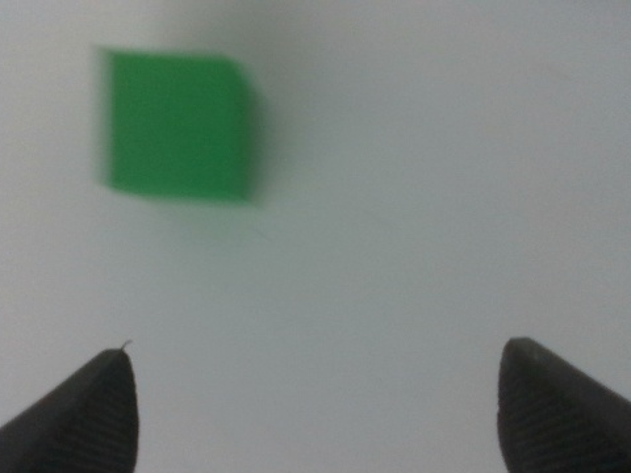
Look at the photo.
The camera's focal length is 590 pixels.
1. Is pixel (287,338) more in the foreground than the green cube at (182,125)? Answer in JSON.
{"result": false}
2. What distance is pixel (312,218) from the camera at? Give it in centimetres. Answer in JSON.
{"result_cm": 25.9}
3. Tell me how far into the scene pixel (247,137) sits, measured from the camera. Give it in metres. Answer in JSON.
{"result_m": 0.259}
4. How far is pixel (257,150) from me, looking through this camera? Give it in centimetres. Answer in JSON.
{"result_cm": 26.0}
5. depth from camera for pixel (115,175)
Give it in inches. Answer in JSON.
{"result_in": 8.1}
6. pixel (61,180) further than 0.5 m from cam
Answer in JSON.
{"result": false}
